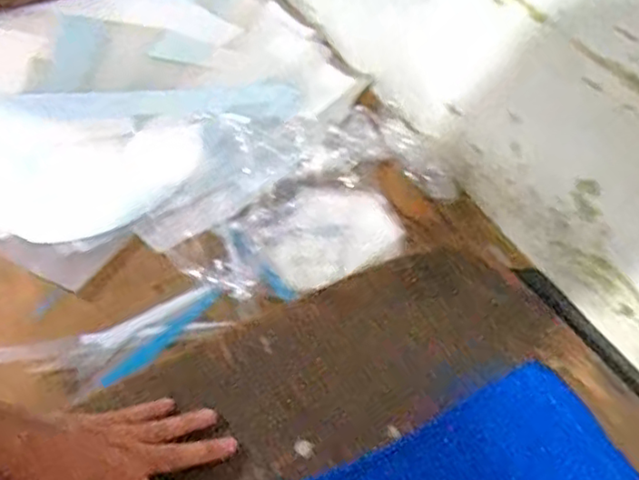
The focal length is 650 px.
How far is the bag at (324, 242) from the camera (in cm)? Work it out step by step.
Edges: (232, 292), (400, 221)
Actual span ≈ 21.6 cm
Apparent span = √((400 − 232)² + (292 − 221)²) = 182 px
Distance from the camera = focal length × actual span ÷ apparent span = 650 × 21.6 ÷ 182 = 77.1 cm
